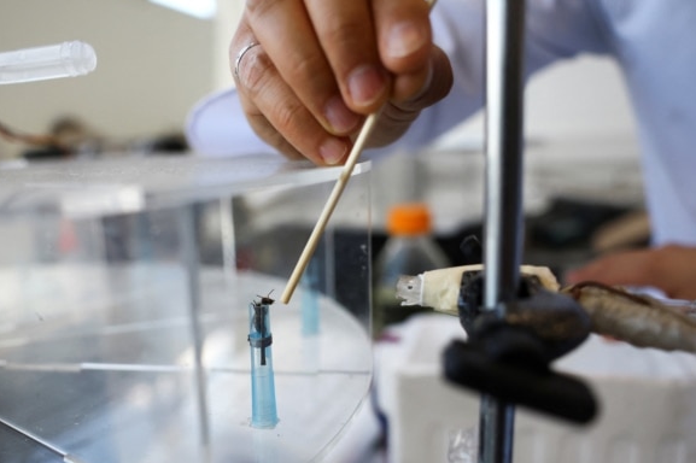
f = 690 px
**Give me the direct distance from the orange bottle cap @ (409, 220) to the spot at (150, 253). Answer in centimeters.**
Roughly 20.6 cm.

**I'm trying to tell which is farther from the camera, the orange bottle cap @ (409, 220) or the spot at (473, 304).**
My answer is the orange bottle cap @ (409, 220).

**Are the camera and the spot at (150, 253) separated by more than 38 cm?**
yes

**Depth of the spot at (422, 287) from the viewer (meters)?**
Somewhere near 0.185 m.

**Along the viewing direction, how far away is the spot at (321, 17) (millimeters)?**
The spot at (321, 17) sits about 181 mm away.

